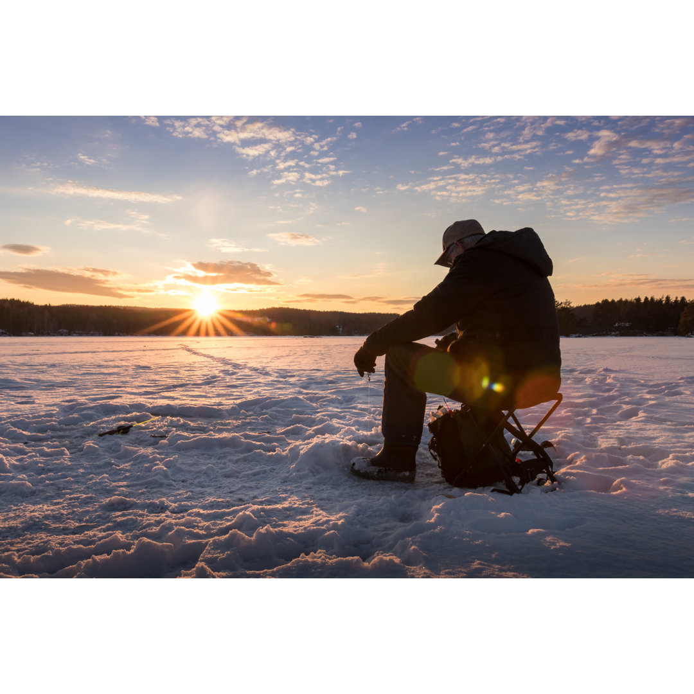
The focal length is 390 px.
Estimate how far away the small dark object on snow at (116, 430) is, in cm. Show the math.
Endpoints: (98, 434), (130, 429)
Physical size: about 33.2 cm
Size in the image = sqrt((130 - 98)^2 + (434 - 429)^2) = 32 px
Depth = focal length * physical size / size in the image = 390 * 33.2 / 32 = 404.6 cm
